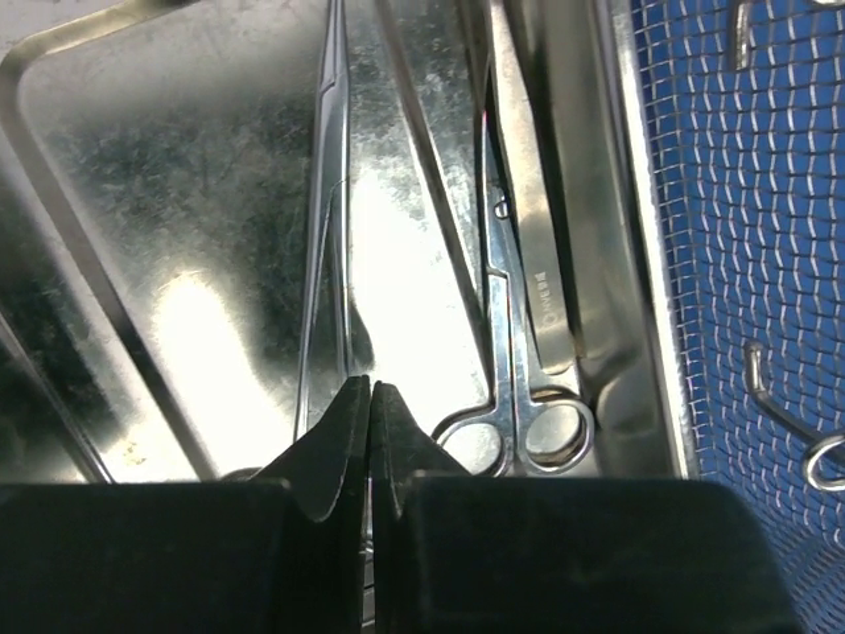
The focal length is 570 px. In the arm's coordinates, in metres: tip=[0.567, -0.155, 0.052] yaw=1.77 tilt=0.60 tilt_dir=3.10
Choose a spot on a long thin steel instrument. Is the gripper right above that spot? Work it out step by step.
Long thin steel instrument: pixel (318, 238)
Where the gripper would land: (359, 366)
Offset right in the image ≈ -0.011 m
Offset up in the image ≈ 0.038 m
Image right, in the arm's axes = (cos(yaw), sin(yaw)) = (cos(1.77), sin(1.77)) = (-0.198, 0.980)
Image up, in the arm's axes = (-sin(yaw), cos(yaw)) = (-0.980, -0.198)
Move = offset right × image right + offset up × image up = -0.011 × (-0.198, 0.980) + 0.038 × (-0.980, -0.198) = (-0.035, -0.018) m
Target = tip + move = (0.567, -0.155) + (-0.035, -0.018) = (0.532, -0.173) m
Length of the move = √((-0.035)² + (-0.018)²) = 0.039 m
Lined up (within 0.02 m)? 0.039 ≥ 0.02, so no
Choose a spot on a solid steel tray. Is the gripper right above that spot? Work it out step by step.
Solid steel tray: pixel (148, 198)
Where the gripper would land: (359, 366)
Offset right in the image ≈ -0.052 m
Offset up in the image ≈ 0.048 m
Image right, in the arm's axes = (cos(yaw), sin(yaw)) = (cos(1.77), sin(1.77)) = (-0.198, 0.980)
Image up, in the arm's axes = (-sin(yaw), cos(yaw)) = (-0.980, -0.198)
Move = offset right × image right + offset up × image up = -0.052 × (-0.198, 0.980) + 0.048 × (-0.980, -0.198) = (-0.037, -0.060) m
Target = tip + move = (0.567, -0.155) + (-0.037, -0.060) = (0.530, -0.215) m
Length of the move = √((-0.037)² + (-0.060)²) = 0.070 m
Lined up (within 0.02 m)? 0.070 ≥ 0.02, so no
